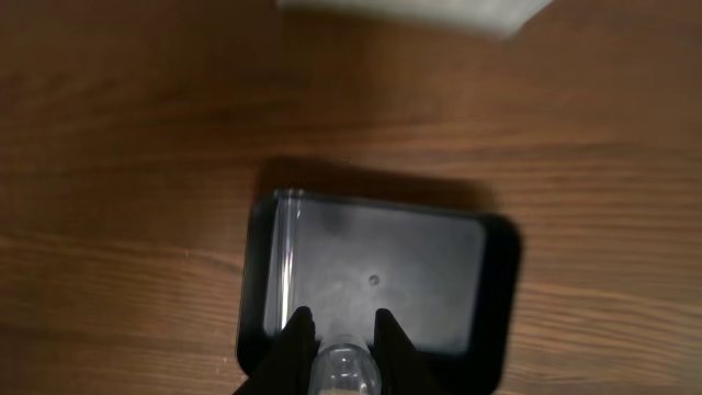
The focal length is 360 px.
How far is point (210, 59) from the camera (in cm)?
26.5
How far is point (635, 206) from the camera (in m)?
0.287
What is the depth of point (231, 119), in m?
0.268
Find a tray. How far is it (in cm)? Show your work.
Location: (422, 275)
Opposite edges: (243, 277), (512, 306)
Size in the image = sqrt((512 - 243)^2 + (306 - 277)^2) = 271 px
Actual size ≈ 19.0 cm
Depth = focal length * actual size / size in the image = 360 * 19.0 / 271 = 25.2 cm
